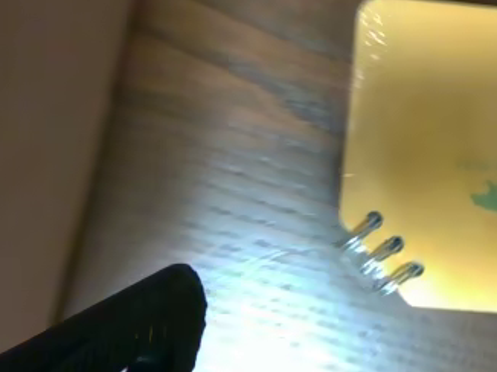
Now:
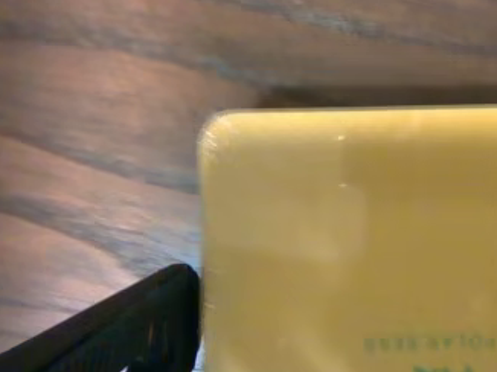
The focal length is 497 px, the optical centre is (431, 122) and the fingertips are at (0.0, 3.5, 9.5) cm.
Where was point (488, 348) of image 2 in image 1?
out of view
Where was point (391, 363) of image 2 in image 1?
[470, 177]
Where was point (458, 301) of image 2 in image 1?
out of view
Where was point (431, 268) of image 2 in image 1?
out of view
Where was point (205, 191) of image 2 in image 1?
[357, 49]
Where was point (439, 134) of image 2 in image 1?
out of view
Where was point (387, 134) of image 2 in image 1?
[486, 24]
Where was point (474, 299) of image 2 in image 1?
out of view
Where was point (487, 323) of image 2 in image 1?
out of view
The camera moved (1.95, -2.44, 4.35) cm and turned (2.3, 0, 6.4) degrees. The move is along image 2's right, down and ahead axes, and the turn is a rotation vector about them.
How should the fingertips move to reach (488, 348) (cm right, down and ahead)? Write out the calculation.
Same point in image 1: out of view, so can't triangulate
Depth by eye ≈ 8.8 cm
Right of the camera = (x − centre x) × depth ÷ focal length = (488 − 431) × 8.8 ÷ 497 = 1.0 cm
Down from the camera = (y − centre y) × depth ÷ focal length = (348 − 122) × 8.8 ÷ 497 = 4.0 cm
From the fingertips = (right, down, depth) − fingertips = (1.0, 4.0, 8.8) − (0.0, 3.5, 9.5) = (1.0, 0.5, -0.7) cm
Would closing now pinch that exact spot? yes
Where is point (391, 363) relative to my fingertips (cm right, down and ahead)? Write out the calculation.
Same point in image 1: (470, 177)
Lens distortion: small
Without the rotation = (470, 177) rotated by (-2.3, 0, -6.4) degrees = (477, 193)
Disparity in y = 193 − 363 = -170 px
Pixels from centre = 193 − 122 = 71 px
Depth = (focal length × move down − pixels from centre × move ahead) ÷ disparity = (497 × (-2.44) − 71 × 4.35) ÷ (-170) = (-1212.68 − 308.85) ÷ (-170) = -1521.53 ÷ (-170) = 9.0 cm
Right of the camera = (x − centre x) × depth ÷ focal length = (391 − 431) × 9.0 ÷ 497 = -0.7 cm
Down from the camera = (y − centre y) × depth ÷ focal length = (363 − 122) × 9.0 ÷ 497 = 4.4 cm
From the fingertips = (right, down, depth) − fingertips = (-0.7, 4.4, 9.0) − (0.0, 3.5, 9.5) = (-0.7, 0.9, -0.5) cm
Would closing now pinch that exact spot? yes
